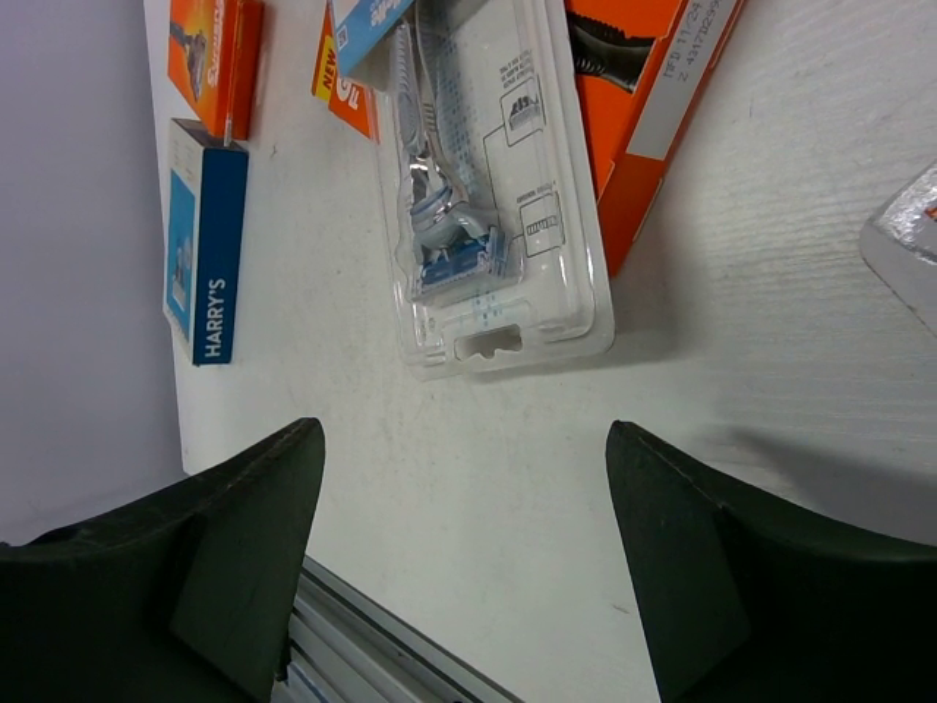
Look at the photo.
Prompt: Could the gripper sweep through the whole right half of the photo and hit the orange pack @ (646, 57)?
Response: yes

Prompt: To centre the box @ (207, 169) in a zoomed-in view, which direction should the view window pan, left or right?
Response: left

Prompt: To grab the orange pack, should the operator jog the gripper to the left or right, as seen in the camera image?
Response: right

